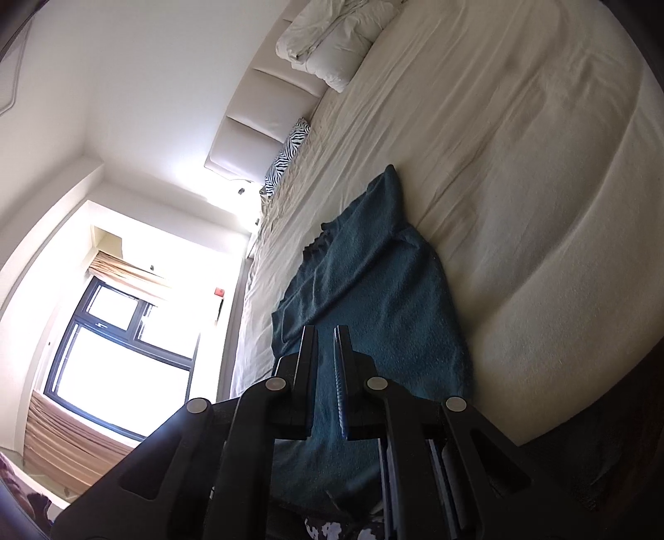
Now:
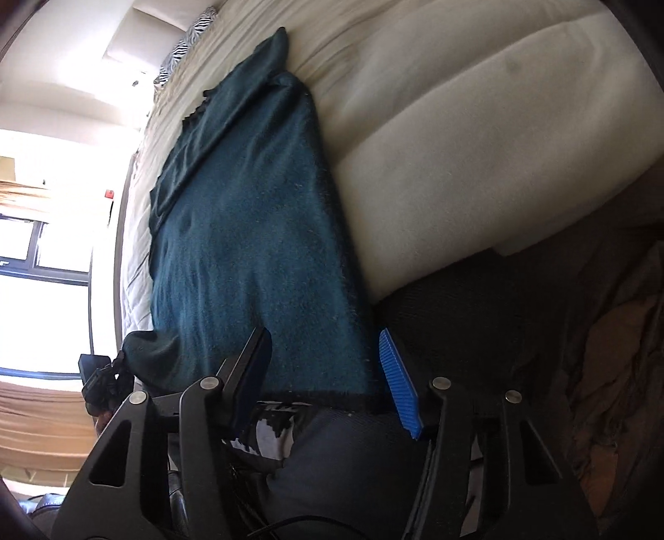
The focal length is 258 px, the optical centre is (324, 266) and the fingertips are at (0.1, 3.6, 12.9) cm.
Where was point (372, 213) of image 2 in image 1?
[501, 393]
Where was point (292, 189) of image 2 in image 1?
[434, 362]
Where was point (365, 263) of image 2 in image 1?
[499, 426]
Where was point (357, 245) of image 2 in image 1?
[488, 417]
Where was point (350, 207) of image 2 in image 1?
[483, 385]
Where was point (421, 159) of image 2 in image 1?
[540, 348]
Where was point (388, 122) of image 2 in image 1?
[511, 298]
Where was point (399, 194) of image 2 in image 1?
[522, 380]
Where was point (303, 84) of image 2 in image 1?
[429, 244]
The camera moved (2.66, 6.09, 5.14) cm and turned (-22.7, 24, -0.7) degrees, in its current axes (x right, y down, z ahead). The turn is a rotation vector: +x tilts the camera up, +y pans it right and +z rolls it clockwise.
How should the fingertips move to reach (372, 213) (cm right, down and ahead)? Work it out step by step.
Same point in image 1: (501, 393)
Lens distortion: too large to triangulate
Depth ≈ 16.6 cm
Right of the camera = (x − centre x) × depth / focal length = (372 − 324) × 16.6 / 258 = 3.1 cm
Down from the camera = (y − centre y) × depth / focal length = (213 − 266) × 16.6 / 258 = -3.4 cm
From the fingertips = (right, down, depth) − fingertips = (3.1, -3.4, 16.6) − (0.1, 3.6, 12.9) = (3.0, -7.0, 3.7) cm
If I closed now, would that point be between the fingertips? no
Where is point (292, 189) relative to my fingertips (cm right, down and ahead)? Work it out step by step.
Same point in image 1: (434, 362)
Lens distortion: too large to triangulate
Depth ≈ 21.2 cm
Right of the camera ≈ -2.7 cm
Down from the camera ≈ -6.5 cm
From the fingertips = (right, down, depth) − fingertips = (-2.7, -6.5, 21.2) − (0.1, 3.6, 12.9) = (-2.8, -10.1, 8.3) cm
If I closed now, would that point be between the fingertips? no
